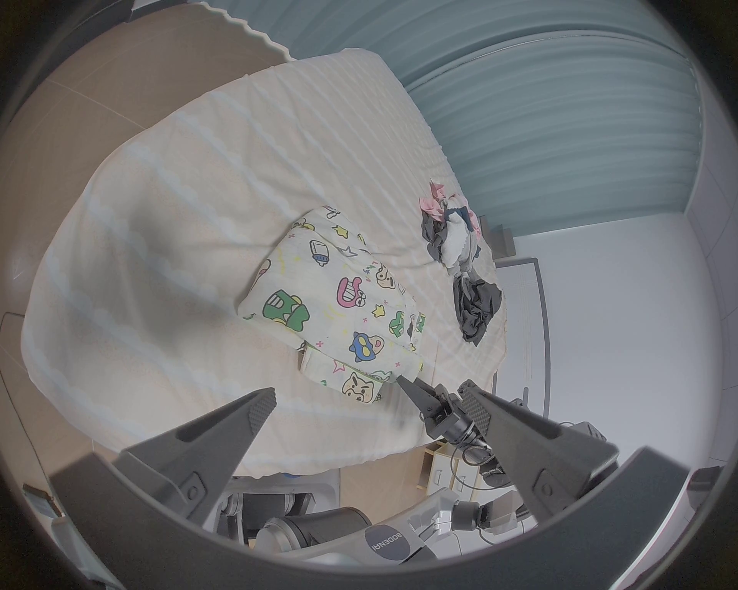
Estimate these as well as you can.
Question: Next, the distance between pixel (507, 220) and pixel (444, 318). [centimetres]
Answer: 175.3cm

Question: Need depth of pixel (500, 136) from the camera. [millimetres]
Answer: 969mm

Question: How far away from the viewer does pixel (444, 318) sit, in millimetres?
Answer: 632mm

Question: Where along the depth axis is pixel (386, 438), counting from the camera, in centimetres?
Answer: 35.6cm

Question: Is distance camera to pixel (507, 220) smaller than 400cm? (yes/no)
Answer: Yes

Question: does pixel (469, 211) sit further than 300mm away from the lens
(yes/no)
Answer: Yes

